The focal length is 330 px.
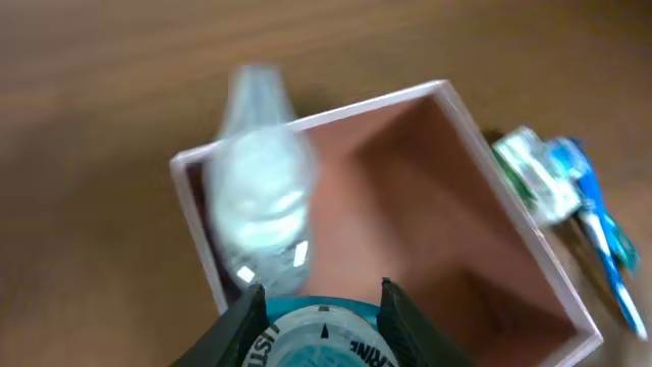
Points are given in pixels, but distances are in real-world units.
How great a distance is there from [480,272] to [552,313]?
6.2cm

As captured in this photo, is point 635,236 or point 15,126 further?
point 635,236

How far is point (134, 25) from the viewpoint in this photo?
321 mm

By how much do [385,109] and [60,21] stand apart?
317 mm

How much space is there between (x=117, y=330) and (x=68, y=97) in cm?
20.1

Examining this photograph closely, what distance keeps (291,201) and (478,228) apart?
0.641 feet

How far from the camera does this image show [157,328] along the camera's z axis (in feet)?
0.76

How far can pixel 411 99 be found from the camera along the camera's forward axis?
0.797 feet

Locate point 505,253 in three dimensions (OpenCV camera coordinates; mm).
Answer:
(130, 50, 238)

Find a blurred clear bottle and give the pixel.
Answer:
(262, 194)

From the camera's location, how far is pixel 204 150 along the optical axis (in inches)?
7.50

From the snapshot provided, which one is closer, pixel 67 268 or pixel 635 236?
pixel 67 268

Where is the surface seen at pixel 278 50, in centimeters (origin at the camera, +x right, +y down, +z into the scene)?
(-5.0, -13.9, 34.2)

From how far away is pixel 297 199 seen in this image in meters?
0.12

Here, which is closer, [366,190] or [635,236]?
[366,190]

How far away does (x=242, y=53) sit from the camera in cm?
33.3

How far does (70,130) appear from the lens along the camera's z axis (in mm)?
273

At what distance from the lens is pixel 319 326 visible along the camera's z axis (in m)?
0.07
